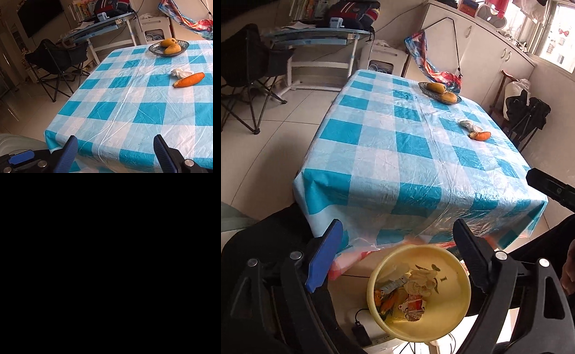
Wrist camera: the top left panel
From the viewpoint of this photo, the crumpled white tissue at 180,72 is 0.26 m away.
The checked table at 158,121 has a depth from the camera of 0.20 m.
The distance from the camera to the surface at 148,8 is 1.24 m.
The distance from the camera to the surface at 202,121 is 0.16 m.
